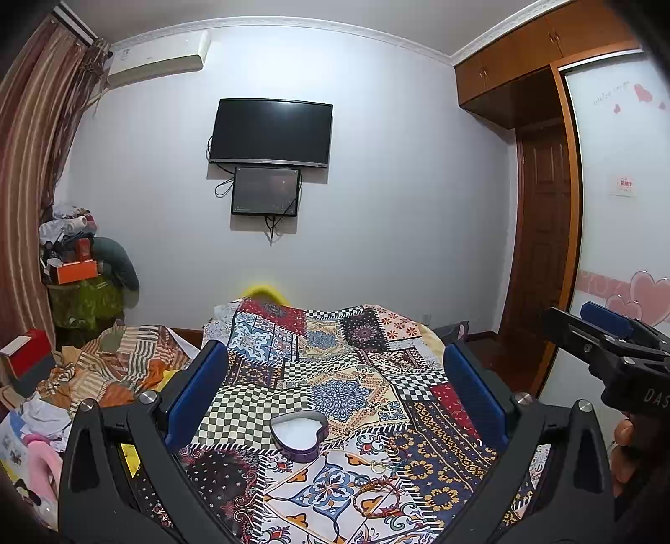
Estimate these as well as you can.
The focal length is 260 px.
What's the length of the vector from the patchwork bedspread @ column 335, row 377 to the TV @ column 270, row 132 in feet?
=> Best guess: 4.5 feet.
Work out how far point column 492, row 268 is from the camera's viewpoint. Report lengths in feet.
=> Maybe 6.5 feet.
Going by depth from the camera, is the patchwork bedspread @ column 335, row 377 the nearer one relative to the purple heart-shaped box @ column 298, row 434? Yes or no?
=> no
